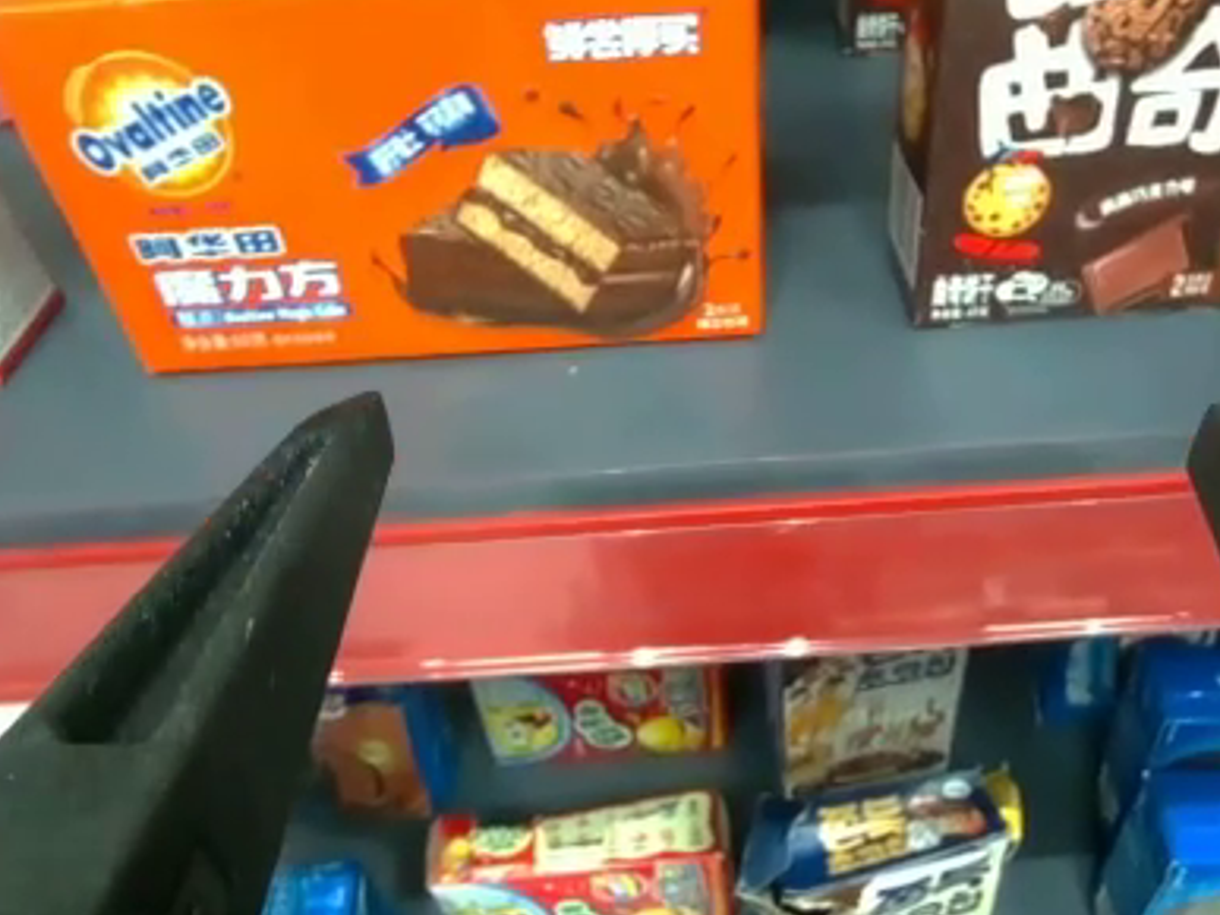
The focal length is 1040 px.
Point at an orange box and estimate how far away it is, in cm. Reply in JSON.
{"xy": [389, 137], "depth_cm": 24.1}
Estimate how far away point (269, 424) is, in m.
0.268
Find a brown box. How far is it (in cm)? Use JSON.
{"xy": [1111, 26], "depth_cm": 23.7}
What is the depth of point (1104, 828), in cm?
57.6
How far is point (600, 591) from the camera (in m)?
0.247
